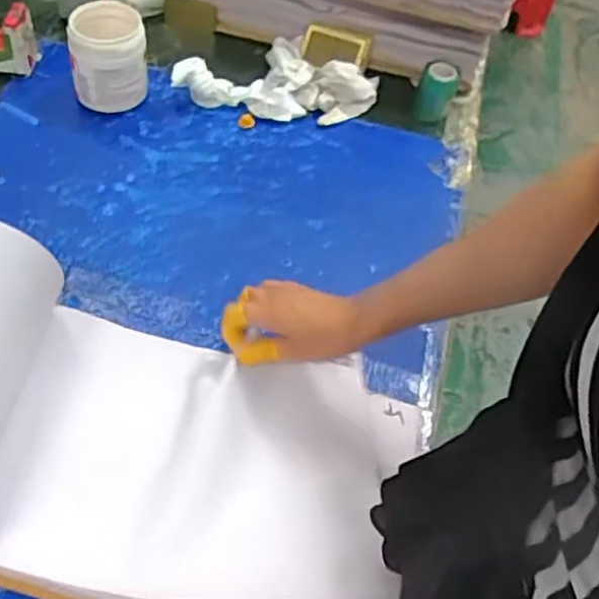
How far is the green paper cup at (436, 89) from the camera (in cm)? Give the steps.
Endpoints: (447, 63), (423, 124)
Real span ≈ 8.9 cm
Apparent span = √((447 - 423)² + (124 - 63)²) = 66 px
Focal length ≈ 660 px
Distance = focal length × real span / apparent span = 660 × 8.9 / 66 = 89.0 cm
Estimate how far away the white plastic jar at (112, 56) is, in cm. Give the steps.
Endpoints: (107, 0), (107, 114)
Real span ≈ 15.1 cm
Apparent span = 114 - 0 = 114 px
Distance = focal length × real span / apparent span = 660 × 15.1 / 114 = 87.4 cm
